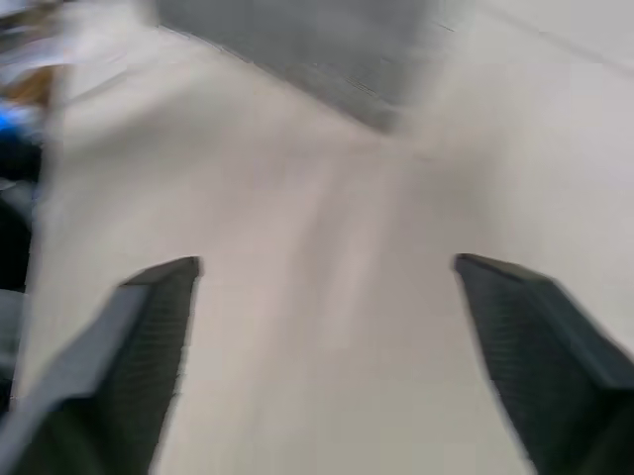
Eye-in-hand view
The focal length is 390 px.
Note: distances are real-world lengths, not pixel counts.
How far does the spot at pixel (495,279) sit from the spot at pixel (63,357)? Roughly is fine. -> The distance is about 8 cm.
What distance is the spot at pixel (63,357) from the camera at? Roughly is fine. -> Its depth is about 6 cm.
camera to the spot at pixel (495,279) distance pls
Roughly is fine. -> The spot at pixel (495,279) sits about 8 cm away.
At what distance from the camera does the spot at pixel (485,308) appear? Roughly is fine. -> 9 cm.
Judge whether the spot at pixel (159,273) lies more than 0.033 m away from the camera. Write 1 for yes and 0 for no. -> 1
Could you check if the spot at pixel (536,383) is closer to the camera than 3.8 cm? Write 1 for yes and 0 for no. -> 0
